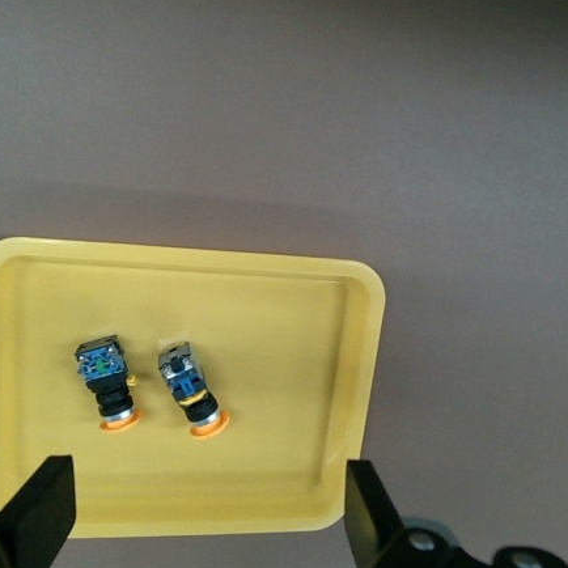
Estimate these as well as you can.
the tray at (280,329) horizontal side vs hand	right
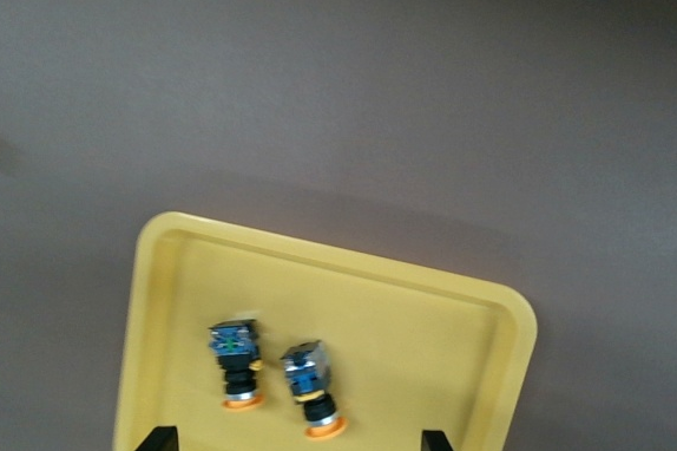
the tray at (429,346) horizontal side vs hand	right
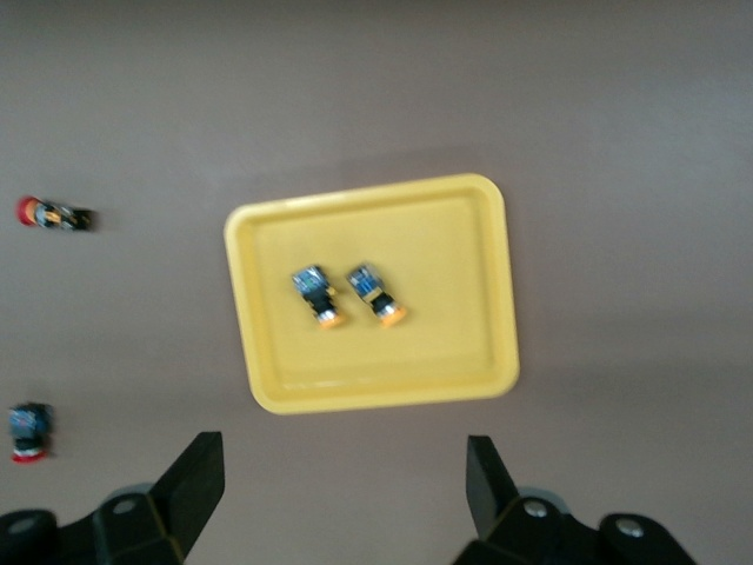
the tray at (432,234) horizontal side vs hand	right
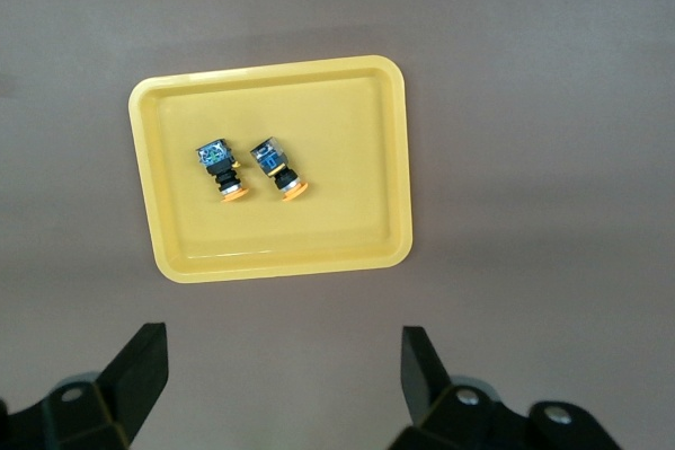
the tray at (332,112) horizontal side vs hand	right
